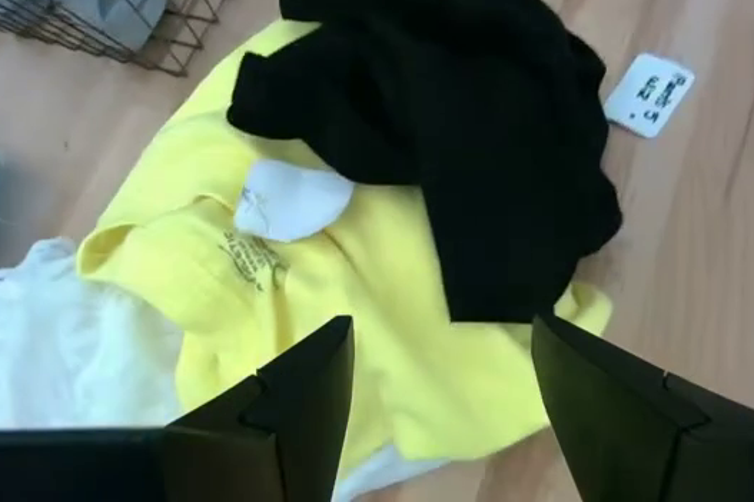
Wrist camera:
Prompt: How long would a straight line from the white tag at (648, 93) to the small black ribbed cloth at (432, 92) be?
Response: Approximately 6.4 inches

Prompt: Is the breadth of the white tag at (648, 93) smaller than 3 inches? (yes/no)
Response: Yes

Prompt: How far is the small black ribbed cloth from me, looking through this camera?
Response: Approximately 6.9 inches

